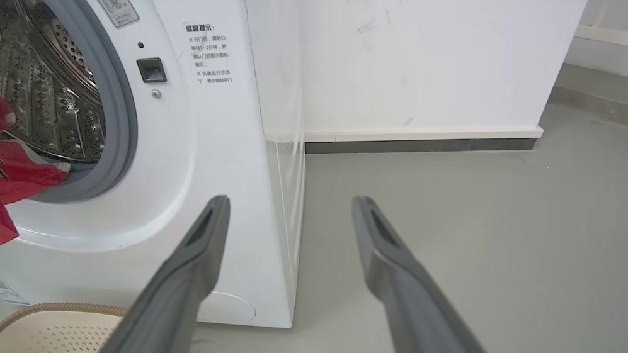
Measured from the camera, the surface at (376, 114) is 930 millimetres away.
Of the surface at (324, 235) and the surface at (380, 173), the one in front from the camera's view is the surface at (324, 235).
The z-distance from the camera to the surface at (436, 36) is 796 millimetres.
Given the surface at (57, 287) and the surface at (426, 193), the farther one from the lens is the surface at (426, 193).
